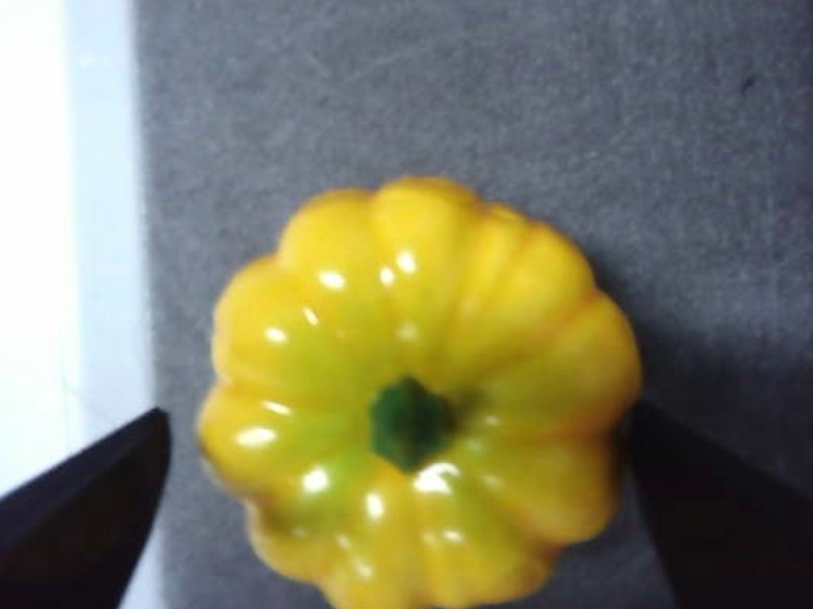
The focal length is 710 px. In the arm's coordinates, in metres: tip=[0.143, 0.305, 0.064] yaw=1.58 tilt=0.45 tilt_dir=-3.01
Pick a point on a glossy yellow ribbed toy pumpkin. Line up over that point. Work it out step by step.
Glossy yellow ribbed toy pumpkin: pixel (418, 402)
Where the gripper would land: (404, 429)
Gap right in the image ≈ 0.002 m
Gap up in the image ≈ 0.007 m
Image right, in the arm's axes = (cos(yaw), sin(yaw)) = (cos(1.58), sin(1.58)) = (-0.009, 1.000)
Image up, in the arm's axes = (-sin(yaw), cos(yaw)) = (-1.000, -0.009)
Move = gap right * image right + gap up * image up = 0.002 * (-0.009, 1.000) + 0.007 * (-1.000, -0.009) = (-0.007, 0.002) m
Target = tip + move = (0.143, 0.305) + (-0.007, 0.002) = (0.136, 0.307) m
Length of the move = sqrt((-0.007)^2 + 0.002^2) = 0.007 m
Already lined up (within 0.02 m)? 0.007 < 0.02, so yes
